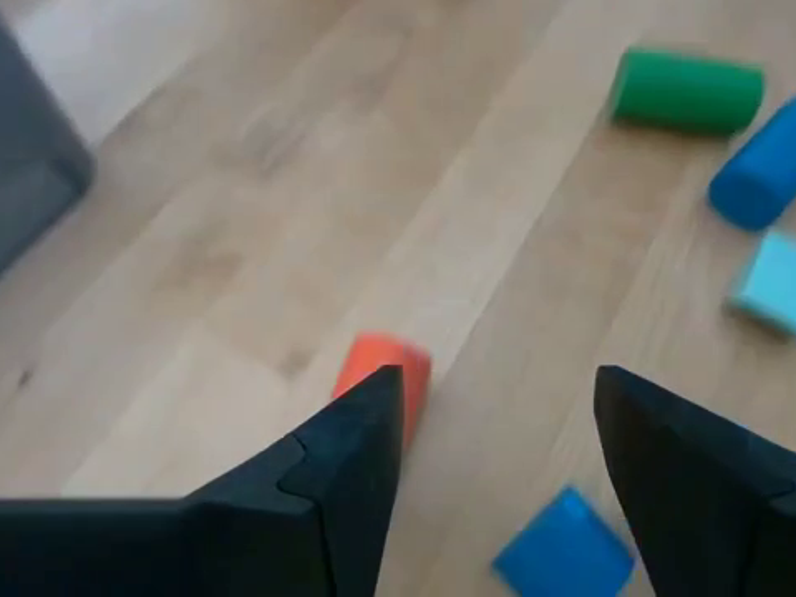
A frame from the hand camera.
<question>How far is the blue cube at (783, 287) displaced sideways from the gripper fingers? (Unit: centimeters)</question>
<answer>Probably 11.9 centimeters right.</answer>
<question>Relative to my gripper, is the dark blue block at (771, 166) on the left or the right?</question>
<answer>I'm going with right.</answer>
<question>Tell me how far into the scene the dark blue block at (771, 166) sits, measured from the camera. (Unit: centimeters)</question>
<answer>Looks like 21.7 centimeters.</answer>
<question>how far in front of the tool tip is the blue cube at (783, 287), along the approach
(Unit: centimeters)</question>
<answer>The blue cube at (783, 287): 10.0 centimeters.</answer>
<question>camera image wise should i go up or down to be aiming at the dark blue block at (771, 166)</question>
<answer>It's up.</answer>
